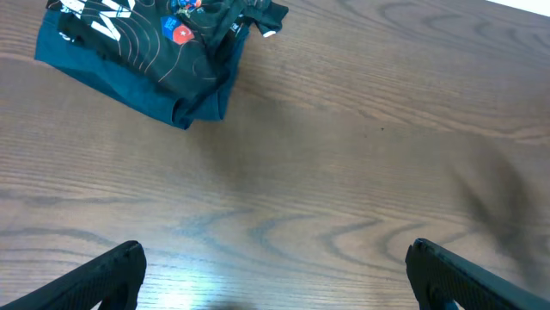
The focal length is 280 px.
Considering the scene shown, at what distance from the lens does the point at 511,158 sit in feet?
1.816

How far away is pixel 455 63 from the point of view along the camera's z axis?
585 mm

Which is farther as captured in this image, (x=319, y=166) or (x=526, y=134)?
(x=526, y=134)

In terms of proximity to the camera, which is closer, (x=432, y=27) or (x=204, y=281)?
(x=204, y=281)

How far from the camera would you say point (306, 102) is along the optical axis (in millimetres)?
491

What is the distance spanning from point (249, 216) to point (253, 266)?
72 mm

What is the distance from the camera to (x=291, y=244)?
427mm

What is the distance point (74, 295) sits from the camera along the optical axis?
0.063m

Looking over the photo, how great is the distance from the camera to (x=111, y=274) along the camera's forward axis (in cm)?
7.7

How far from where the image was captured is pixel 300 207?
44.4 cm

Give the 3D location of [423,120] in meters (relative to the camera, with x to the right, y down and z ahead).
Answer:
(0.279, -0.066, 0.532)

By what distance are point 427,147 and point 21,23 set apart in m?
0.704

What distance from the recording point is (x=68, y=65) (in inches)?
15.60

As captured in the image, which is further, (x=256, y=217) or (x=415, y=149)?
(x=415, y=149)

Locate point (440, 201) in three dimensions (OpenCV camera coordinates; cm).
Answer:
(29.2, 8.3, 49.8)

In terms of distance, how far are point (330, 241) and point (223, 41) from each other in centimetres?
34.2

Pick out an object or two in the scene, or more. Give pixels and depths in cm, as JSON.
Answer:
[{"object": "dark blue garment", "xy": [129, 90], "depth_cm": 38.0}]

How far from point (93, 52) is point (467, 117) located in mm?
655
